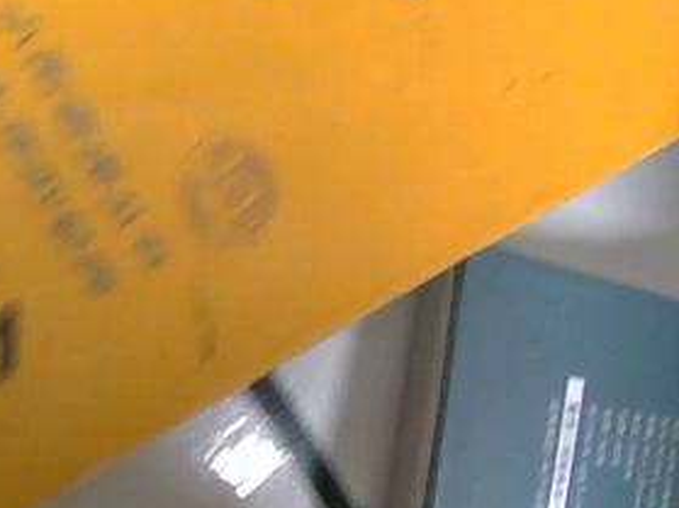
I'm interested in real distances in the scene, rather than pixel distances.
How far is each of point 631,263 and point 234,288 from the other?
0.080 m

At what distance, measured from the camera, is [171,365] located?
0.083m

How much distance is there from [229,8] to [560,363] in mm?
60

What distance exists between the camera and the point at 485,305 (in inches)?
4.47

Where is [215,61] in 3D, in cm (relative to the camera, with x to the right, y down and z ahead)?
(-1.1, -1.6, 8.6)

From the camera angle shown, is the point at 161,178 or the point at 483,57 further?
the point at 483,57

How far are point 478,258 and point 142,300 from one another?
4.5 cm

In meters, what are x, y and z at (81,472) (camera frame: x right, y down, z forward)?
(-0.021, 0.018, 0.078)

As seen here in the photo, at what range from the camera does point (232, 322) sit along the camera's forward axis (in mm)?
87

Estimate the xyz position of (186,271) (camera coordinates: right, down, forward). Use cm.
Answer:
(-1.3, 0.2, 8.4)

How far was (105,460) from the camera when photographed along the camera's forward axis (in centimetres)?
7.9

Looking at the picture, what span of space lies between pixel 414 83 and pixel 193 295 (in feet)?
0.106

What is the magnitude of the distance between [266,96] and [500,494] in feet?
0.184

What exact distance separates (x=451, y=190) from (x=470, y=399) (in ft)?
0.085

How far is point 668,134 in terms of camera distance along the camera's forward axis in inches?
4.87

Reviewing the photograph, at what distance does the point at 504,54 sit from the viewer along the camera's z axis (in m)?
0.107

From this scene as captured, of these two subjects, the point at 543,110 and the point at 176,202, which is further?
the point at 543,110

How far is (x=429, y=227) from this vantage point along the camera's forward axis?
10.0 cm

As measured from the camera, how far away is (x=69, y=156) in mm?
79

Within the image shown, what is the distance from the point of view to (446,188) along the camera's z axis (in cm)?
10.2

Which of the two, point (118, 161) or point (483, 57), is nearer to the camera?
point (118, 161)
